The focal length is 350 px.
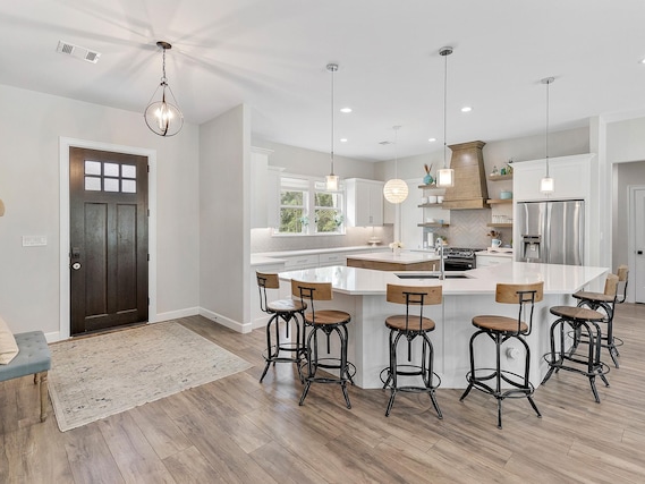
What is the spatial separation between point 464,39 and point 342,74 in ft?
4.09

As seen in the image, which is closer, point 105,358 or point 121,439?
point 121,439

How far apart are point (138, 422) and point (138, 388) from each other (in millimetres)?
578

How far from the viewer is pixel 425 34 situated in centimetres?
298

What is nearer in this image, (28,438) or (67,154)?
(28,438)

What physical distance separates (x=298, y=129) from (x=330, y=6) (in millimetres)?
3282

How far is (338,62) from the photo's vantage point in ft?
11.5

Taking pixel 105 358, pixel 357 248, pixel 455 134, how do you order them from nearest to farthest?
pixel 105 358, pixel 455 134, pixel 357 248

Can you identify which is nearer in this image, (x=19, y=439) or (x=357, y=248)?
(x=19, y=439)

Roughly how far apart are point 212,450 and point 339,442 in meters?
0.83

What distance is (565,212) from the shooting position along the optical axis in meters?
5.31

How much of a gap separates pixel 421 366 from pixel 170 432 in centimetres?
202

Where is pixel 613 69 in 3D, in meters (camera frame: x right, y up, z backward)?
(3.05, 1.80, -3.63)

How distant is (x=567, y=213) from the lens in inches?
208

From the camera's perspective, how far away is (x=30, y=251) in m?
4.22

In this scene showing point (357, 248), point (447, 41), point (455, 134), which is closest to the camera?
point (447, 41)

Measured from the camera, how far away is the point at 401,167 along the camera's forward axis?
8155 mm

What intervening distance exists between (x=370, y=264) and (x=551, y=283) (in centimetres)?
295

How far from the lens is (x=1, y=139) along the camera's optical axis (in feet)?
13.2

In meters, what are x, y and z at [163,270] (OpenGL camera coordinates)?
(-2.35, -0.42, -5.27)

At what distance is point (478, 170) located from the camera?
6507 mm

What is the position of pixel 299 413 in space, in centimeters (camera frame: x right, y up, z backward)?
(-17, -132, -271)

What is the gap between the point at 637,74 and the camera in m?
3.75
